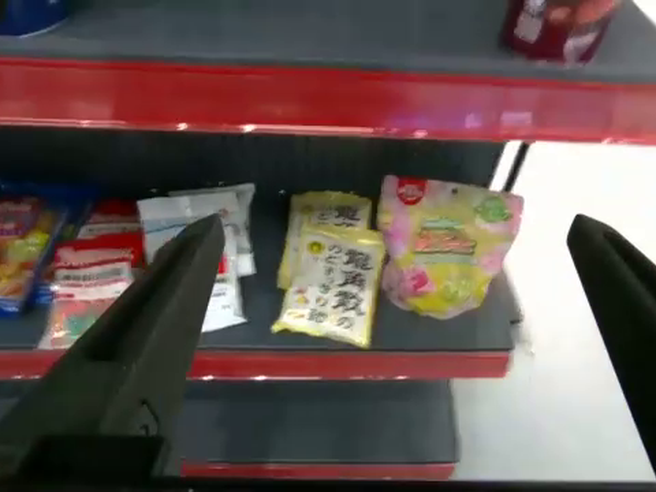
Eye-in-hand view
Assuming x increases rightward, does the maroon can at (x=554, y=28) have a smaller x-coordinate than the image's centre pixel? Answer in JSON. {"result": "no"}
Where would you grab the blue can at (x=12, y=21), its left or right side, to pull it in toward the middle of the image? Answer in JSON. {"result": "right"}
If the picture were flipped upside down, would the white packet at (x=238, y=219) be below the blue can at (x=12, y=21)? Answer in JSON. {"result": "no"}
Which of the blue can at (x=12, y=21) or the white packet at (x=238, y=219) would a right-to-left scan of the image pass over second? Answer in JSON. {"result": "the blue can"}
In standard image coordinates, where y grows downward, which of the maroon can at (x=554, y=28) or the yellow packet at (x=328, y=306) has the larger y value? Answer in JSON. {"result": "the yellow packet"}
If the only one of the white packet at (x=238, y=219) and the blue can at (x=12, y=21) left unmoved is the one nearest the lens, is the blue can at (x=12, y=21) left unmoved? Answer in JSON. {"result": "yes"}
